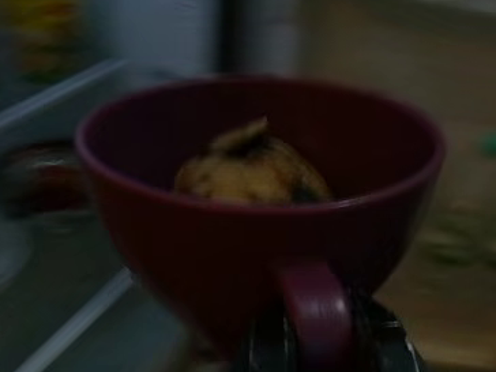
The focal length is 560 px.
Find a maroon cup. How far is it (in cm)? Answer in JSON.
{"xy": [218, 259], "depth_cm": 10.6}
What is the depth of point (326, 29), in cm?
49.9
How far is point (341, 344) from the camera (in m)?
0.093
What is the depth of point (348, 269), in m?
0.113
